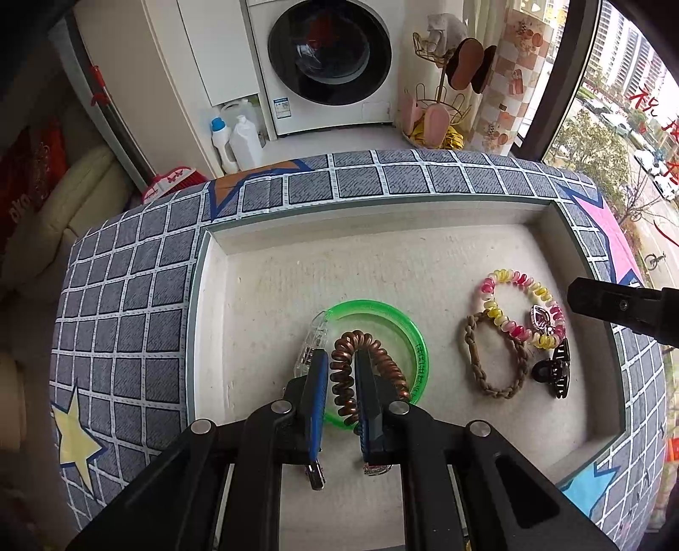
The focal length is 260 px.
Could you estimate how far the slipper rack at (441, 110) is from the camera in millimetres?
Answer: 825
What is the distance between the camera and the white tray at (263, 279) in millimetres?
Answer: 182
How do the heart charm at (541, 318) and the surface at (234, 94) compare, which is closer to the camera?
Answer: heart charm at (541, 318)
Which is farther away in this picture, the surface at (464, 126) or the surface at (542, 359)?
Answer: surface at (464, 126)
the surface at (370, 413) further from lens than the surface at (562, 347)
Answer yes or no.
Answer: No
Is the surface at (559, 367) nearer the camera than the surface at (484, 133) is? Answer yes or no.
Answer: Yes
Let me check the distance from the heart charm at (541, 318) to the surface at (370, 413). Use millimetres.
Answer: 156
